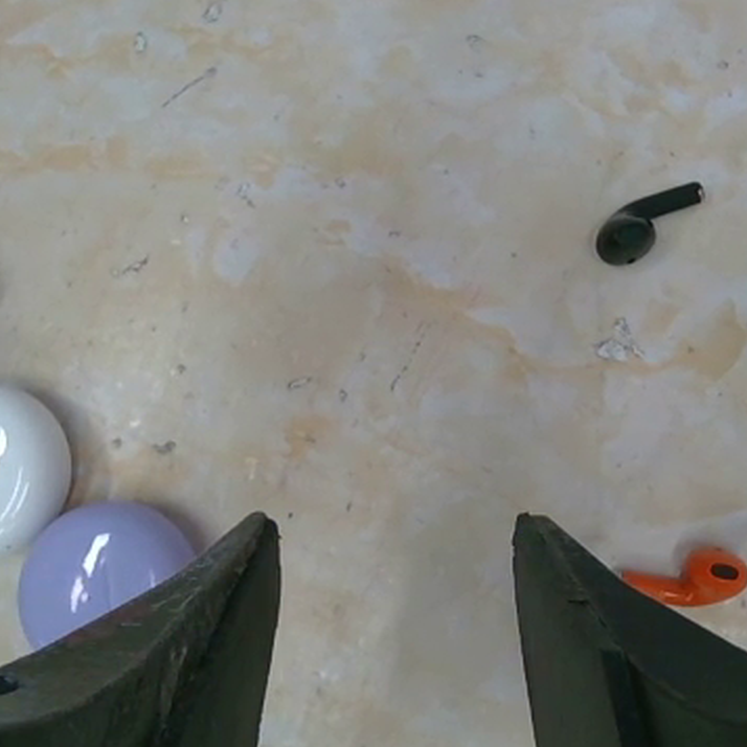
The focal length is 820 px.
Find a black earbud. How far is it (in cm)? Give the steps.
Pixel: (624, 239)
Opposite edges: (603, 260), (678, 187)
Span in pixels = √((678 − 603)² + (260 − 187)²) = 105 px
Real span ≈ 2.8 cm
Distance = focal length × real span / span in pixels = 820 × 2.8 / 105 = 21.9 cm
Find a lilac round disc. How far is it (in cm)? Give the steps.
Pixel: (103, 553)
Opposite edges: (18, 600), (165, 519)
Span in pixels = √((165 − 18)² + (600 − 519)²) = 168 px
Real span ≈ 4.4 cm
Distance = focal length × real span / span in pixels = 820 × 4.4 / 168 = 21.5 cm
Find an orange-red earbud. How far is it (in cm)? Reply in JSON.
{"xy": [712, 578], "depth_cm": 19.9}
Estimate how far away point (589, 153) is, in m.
0.223
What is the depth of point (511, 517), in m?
0.218
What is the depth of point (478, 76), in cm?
23.0
